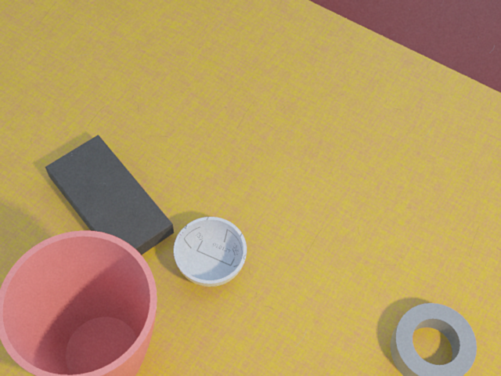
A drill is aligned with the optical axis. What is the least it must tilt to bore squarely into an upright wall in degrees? 61
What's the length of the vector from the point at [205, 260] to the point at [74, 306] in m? 0.099
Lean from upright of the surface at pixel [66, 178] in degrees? 90
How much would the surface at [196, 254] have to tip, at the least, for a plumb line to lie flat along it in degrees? 90
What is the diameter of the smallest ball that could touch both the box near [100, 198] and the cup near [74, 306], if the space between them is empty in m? 0.031
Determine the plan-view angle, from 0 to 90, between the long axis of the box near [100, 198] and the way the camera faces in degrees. 42
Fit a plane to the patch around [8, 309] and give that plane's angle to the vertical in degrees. 6
